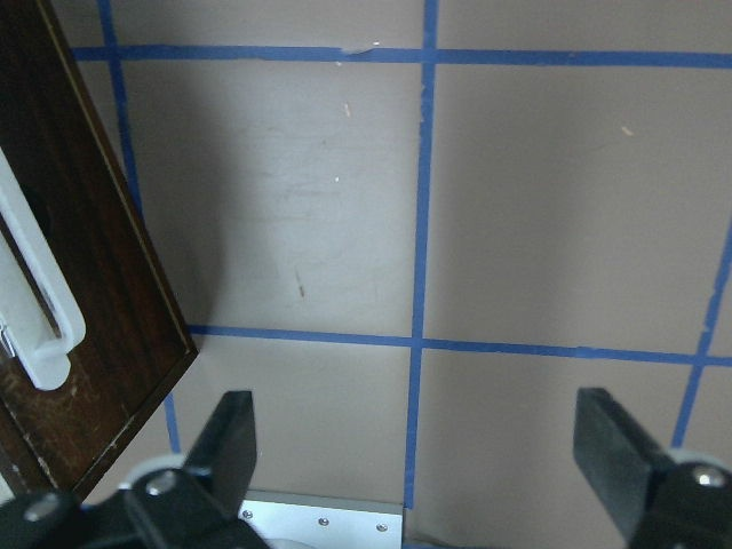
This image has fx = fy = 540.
depth order the point at x=534, y=105 vs the point at x=479, y=331 - farther:
The point at x=479, y=331
foreground pick, the point at x=663, y=198 vs the point at x=269, y=360:
The point at x=663, y=198
depth to the point at x=294, y=512:
540mm
est. distance the point at x=294, y=512 to the point at x=30, y=265:
367mm
viewer distance to the point at x=30, y=265:
290mm
Euclidean distance the point at x=663, y=198 to the point at x=534, y=105:
122mm
